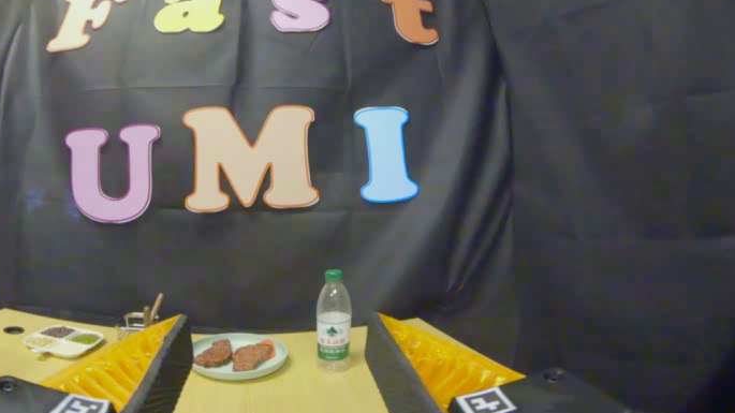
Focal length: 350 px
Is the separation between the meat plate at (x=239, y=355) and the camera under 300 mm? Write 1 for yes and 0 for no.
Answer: 0
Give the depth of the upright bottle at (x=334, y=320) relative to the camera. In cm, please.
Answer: about 60 cm
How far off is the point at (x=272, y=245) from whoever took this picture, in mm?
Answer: about 922 mm
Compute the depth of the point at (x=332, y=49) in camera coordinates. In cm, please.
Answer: about 100 cm
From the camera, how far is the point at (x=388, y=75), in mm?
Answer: about 1044 mm
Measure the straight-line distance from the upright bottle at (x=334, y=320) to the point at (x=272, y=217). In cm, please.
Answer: about 44 cm
